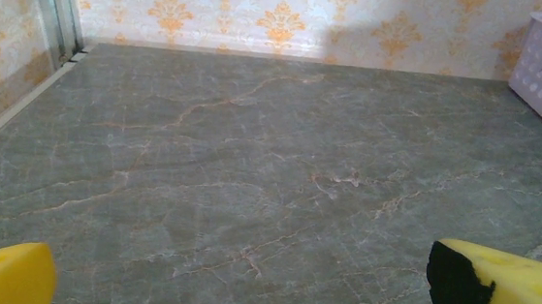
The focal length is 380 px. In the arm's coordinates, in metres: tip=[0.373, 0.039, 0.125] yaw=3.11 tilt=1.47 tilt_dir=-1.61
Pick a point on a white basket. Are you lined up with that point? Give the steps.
White basket: pixel (529, 76)
Where the gripper would land, going straight down: below the image
Offset right in the image ≈ 0.314 m
Offset up in the image ≈ 0.305 m
Image right, in the arm's axes = (cos(yaw), sin(yaw)) = (cos(3.11), sin(3.11)) = (-1.000, 0.032)
Image up, in the arm's axes = (-sin(yaw), cos(yaw)) = (-0.032, -1.000)
Move = offset right × image right + offset up × image up = 0.314 × (-1.000, 0.032) + 0.305 × (-0.032, -1.000) = (-0.324, -0.295) m
New position = tip + move = (0.373, 0.039) + (-0.324, -0.295) = (0.049, -0.256) m
Distance to move = √((-0.324)² + (-0.295)²) = 0.438 m
Lined up (within 0.02 m)? 0.438 ≥ 0.02, so no
